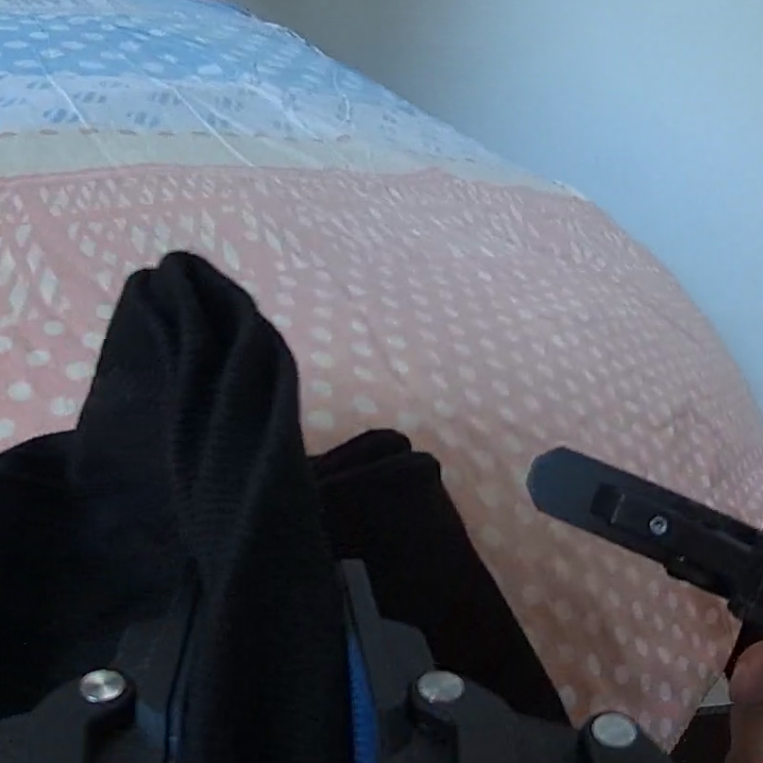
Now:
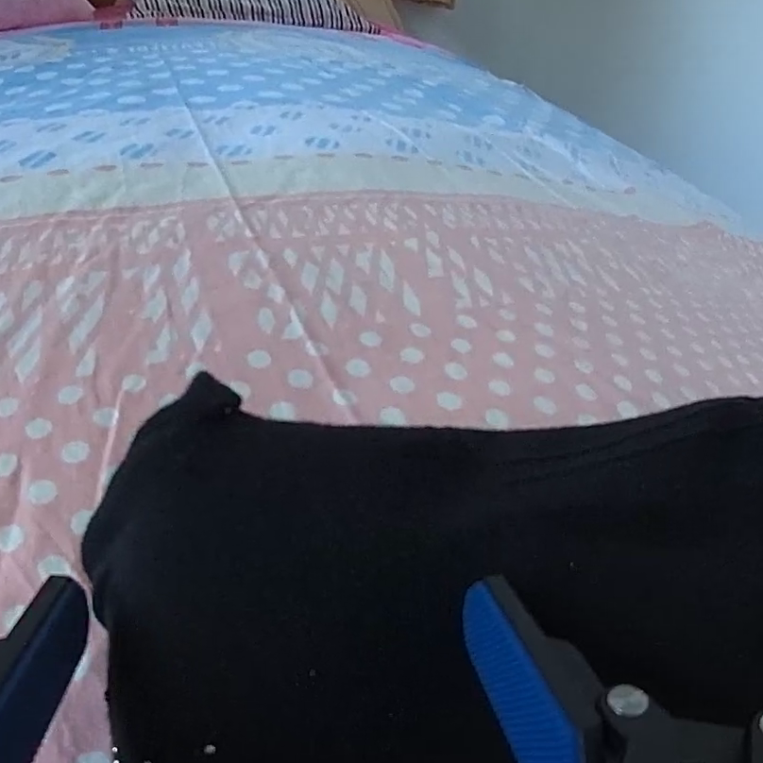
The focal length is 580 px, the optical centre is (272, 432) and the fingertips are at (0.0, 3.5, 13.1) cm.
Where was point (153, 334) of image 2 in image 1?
out of view
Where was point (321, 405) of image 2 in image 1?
out of view
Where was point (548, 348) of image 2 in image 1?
[84, 367]
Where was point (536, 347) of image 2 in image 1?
[70, 366]
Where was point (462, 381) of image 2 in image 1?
out of view
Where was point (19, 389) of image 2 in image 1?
out of view
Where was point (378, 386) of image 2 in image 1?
out of view
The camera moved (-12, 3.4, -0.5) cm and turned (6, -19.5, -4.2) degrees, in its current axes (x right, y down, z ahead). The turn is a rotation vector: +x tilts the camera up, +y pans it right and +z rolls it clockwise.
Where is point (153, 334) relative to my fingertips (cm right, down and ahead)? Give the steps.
Same point in image 1: out of view, so can't triangulate
Depth ≈ 23.6 cm
Right of the camera ≈ -5.0 cm
Down from the camera ≈ -4.1 cm
Offset = (right, down, depth) − fingertips = (-5.0, -4.1, 23.6) − (0.0, 3.5, 13.1) = (-5.0, -7.6, 10.5) cm
Between the fingers? no
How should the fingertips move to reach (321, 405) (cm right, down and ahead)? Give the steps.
Same point in image 1: out of view, so can't triangulate
Depth ≈ 21.3 cm
Right of the camera = (x − centre x) × depth / focal length = (321 − 272) × 21.3 / 580 = 1.8 cm
Down from the camera = (y − centre y) × depth / focal length = (405 − 432) × 21.3 / 580 = -1.0 cm
Offset = (right, down, depth) − fingertips = (1.8, -1.0, 21.3) − (0.0, 3.5, 13.1) = (1.8, -4.5, 8.2) cm
Between the fingers? no
